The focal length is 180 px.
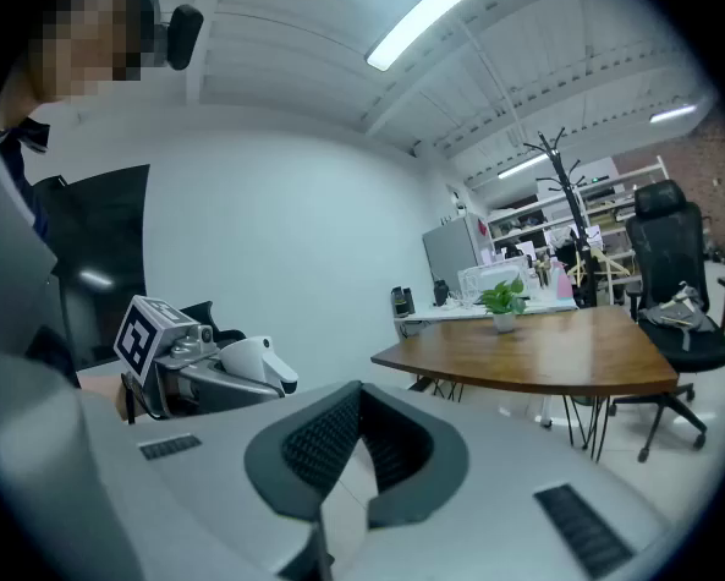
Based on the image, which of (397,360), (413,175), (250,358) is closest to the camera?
(250,358)

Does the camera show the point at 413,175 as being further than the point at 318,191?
Yes

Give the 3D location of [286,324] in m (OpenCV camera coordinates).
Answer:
(-0.436, 0.198, 1.007)

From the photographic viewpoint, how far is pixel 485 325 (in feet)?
2.579

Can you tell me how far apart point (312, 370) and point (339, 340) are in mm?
254

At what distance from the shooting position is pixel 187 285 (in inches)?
28.93

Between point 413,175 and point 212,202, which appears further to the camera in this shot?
point 413,175

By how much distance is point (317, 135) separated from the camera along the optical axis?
130.9 cm

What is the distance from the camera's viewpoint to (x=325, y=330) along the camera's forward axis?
1.139 m

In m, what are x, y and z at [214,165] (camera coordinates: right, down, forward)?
(-0.931, -0.796, 0.843)

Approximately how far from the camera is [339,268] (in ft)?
4.123

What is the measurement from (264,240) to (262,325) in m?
0.499

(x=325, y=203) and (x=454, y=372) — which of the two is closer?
(x=454, y=372)

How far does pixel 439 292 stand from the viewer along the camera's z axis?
1440mm

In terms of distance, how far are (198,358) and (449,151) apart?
3380 millimetres

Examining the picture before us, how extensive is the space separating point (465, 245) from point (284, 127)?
6.050ft

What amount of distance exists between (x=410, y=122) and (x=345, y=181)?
53.31 inches

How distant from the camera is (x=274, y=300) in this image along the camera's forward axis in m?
0.988

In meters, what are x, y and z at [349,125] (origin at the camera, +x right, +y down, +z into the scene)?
(-0.131, -1.728, 1.552)

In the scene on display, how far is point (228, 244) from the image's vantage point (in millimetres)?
876

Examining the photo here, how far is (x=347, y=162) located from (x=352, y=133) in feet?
1.525

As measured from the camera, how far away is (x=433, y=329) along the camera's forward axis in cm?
100.9

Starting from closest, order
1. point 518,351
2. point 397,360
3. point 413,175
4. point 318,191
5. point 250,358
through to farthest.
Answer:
point 250,358, point 518,351, point 397,360, point 318,191, point 413,175
